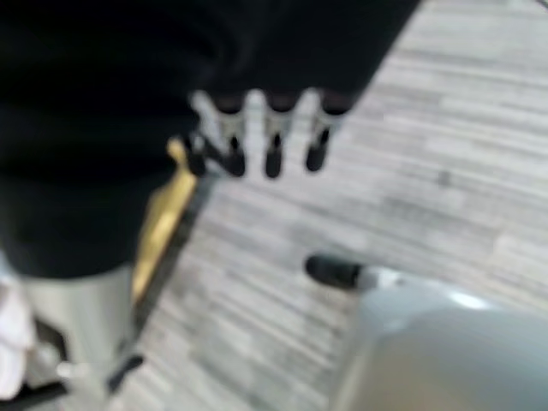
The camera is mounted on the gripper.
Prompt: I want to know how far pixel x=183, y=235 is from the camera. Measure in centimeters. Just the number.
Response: 73.2

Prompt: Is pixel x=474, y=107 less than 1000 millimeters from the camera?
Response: yep

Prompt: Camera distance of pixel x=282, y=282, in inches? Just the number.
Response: 23.9

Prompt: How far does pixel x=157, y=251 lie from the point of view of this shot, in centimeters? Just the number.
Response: 62.1

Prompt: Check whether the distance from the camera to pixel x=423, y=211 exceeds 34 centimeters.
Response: yep

